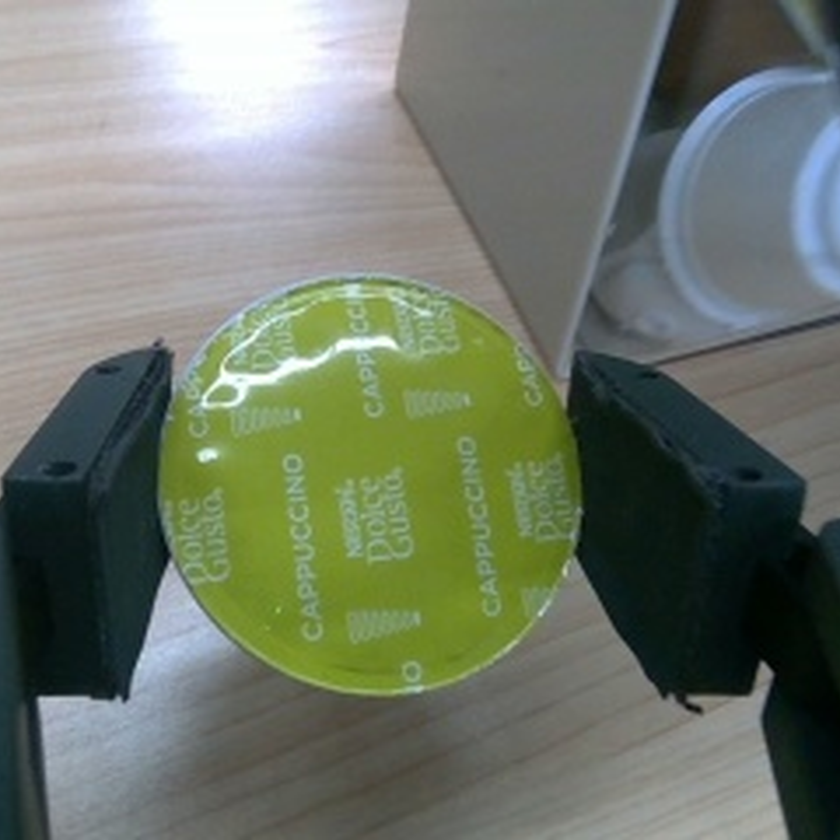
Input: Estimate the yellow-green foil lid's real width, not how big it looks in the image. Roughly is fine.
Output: ~5cm.
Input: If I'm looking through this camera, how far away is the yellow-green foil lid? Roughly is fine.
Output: ~8cm.
